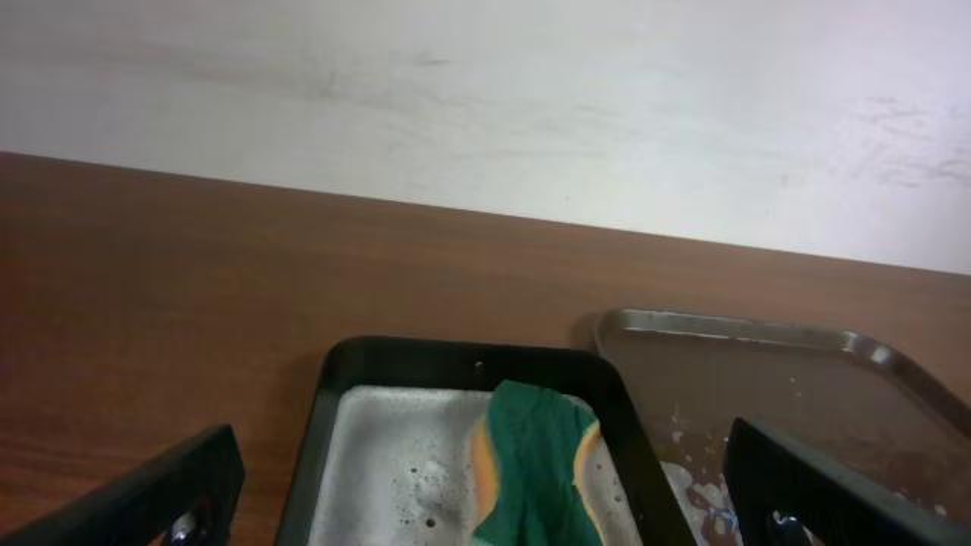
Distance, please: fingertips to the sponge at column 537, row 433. It measures 19.5cm.
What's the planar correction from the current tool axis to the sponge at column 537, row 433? You'd move 2.9cm right and 13.2cm down.
